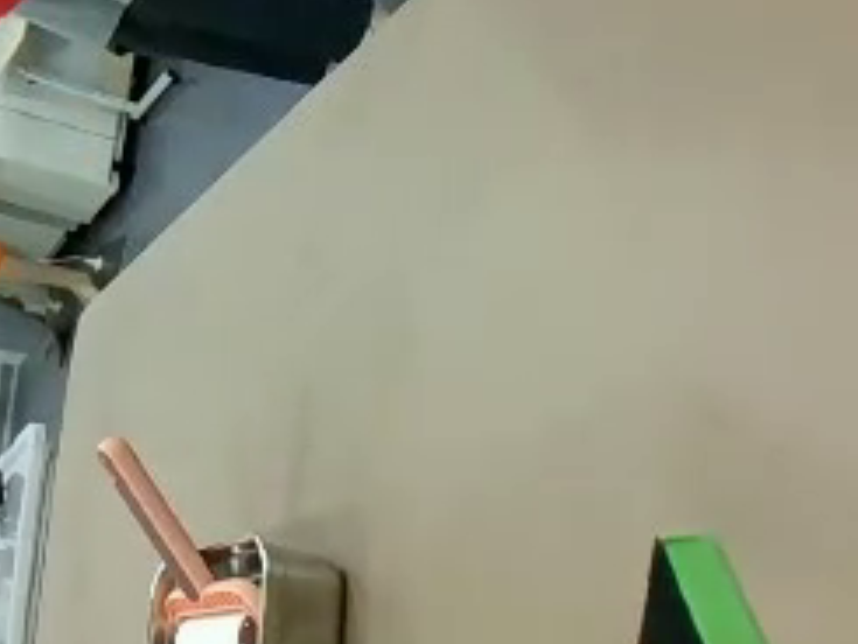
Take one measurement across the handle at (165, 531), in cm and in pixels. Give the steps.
True size ~ 11.0 cm
Endpoints: (109, 437), (202, 594)
Size in pixels = sqrt((202 - 109)**2 + (594 - 437)**2) = 182 px
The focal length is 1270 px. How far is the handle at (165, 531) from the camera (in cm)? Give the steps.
Distance = focal length * true size / size in pixels = 1270 * 11.0 / 182 = 76.8 cm
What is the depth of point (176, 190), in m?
3.706
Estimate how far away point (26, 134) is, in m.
3.881
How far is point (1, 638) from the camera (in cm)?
223.2
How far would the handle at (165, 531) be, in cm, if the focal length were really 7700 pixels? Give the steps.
Distance = focal length * true size / size in pixels = 7700 * 11.0 / 182 = 465.4 cm
